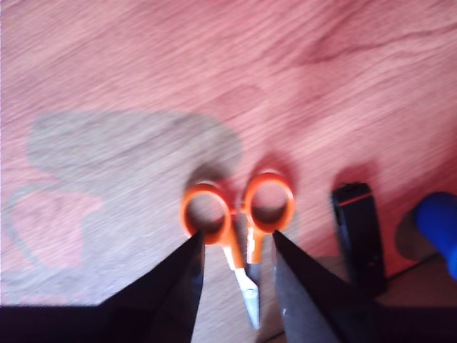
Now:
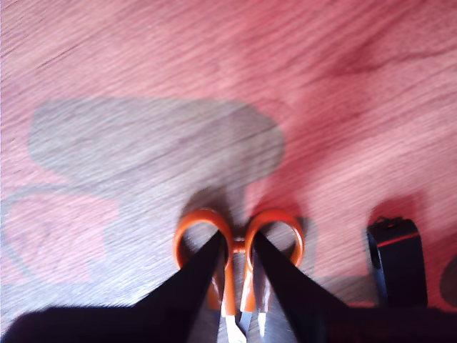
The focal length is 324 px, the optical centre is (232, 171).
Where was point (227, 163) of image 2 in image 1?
[214, 140]
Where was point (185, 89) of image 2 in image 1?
[177, 78]
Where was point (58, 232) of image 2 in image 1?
[69, 206]
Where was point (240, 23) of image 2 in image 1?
[221, 23]
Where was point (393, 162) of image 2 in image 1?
[349, 136]
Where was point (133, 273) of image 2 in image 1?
[135, 240]
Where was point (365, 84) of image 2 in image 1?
[324, 72]
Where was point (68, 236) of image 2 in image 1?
[78, 209]
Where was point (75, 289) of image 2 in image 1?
[84, 257]
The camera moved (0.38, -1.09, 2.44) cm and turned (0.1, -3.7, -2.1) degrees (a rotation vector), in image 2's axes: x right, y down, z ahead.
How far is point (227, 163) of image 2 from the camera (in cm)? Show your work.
Match in image 1: (214, 140)
Lens distortion: small
Without the rotation = (214, 140) rotated by (-0.1, 3.7, 2.1) degrees = (236, 140)
Parallax in y = 140 − 163 = -23 px
Pixels from centre = 140 − 171 = -31 px
Depth = (focal length × move down − pixels from centre × move ahead) ÷ parallax = (324 × (-1.09) − (-31) × 2.44) ÷ (-23) = (-353.16 − (-75.64)) ÷ (-23) = -277.52 ÷ (-23) = 12.1 cm
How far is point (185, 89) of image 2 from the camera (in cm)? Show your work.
Match in image 1: (177, 78)
Lens distortion: small
Without the rotation = (177, 78) rotated by (-0.1, 3.7, 2.1) degrees = (202, 78)
Parallax in x = 202 − 185 = 17 px
Pixels from centre = 202 − 232 = -30 px
Depth = (focal length × move right − pixels from centre × move ahead) ÷ parallax = (324 × 0.38 − (-30) × 2.44) ÷ 17 = (123.12 − (-73.2)) ÷ 17 = 196.32 ÷ 17 = 11.5 cm
